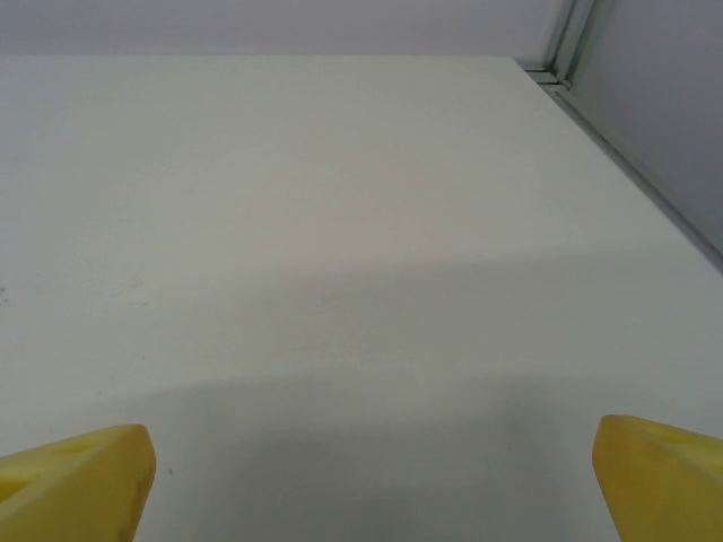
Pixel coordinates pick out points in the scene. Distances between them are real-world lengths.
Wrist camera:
From the spot at (44, 350) to the spot at (7, 133) it is 18.1cm.
Of the spot at (36, 459) and the spot at (44, 350), the one in front from the camera's view is the spot at (36, 459).
The straight-line distance between the spot at (616, 233) and the spot at (53, 174) is 31.3cm.
The segment joining the spot at (447, 417) and the spot at (677, 316) has a length of 12.3cm.
The camera is separated from the spot at (53, 174) by 24.5cm.
